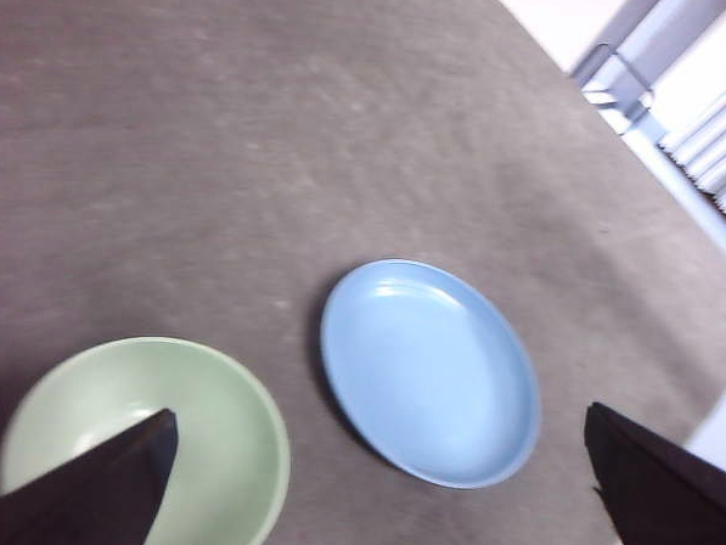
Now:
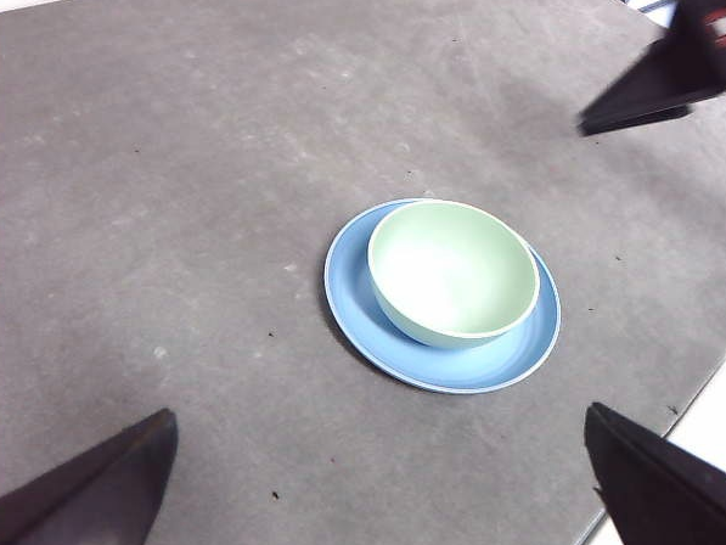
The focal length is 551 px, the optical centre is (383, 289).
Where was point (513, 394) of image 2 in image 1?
[482, 489]
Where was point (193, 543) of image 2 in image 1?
out of view
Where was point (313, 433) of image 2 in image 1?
[285, 503]
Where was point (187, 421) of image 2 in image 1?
hidden
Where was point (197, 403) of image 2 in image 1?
hidden
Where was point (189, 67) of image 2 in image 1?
[199, 49]
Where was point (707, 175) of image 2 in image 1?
[654, 299]
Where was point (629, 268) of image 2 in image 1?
[588, 375]
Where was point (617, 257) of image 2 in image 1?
[580, 364]
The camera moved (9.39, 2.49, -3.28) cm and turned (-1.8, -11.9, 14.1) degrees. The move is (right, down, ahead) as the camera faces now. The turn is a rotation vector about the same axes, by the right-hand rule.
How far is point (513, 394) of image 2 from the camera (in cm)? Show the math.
Same point in image 1: (482, 489)
Lens distortion: small
Without the rotation = (482, 489) rotated by (1.8, 11.9, -14.1) degrees = (652, 437)
Shift in x = 652 − 513 = 139 px
Pixels from centre = 652 − 383 = 269 px
Depth = (focal length × move right − pixels from centre × move ahead) ÷ shift = (551 × 9.39 − 269 × (-3.28)) ÷ 139 = (5173.89 − (-882.32)) ÷ 139 = 6056.21 ÷ 139 = 43.6 cm
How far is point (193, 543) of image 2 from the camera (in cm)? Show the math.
Same point in image 1: out of view, so can't triangulate
Depth ≈ 33.5 cm
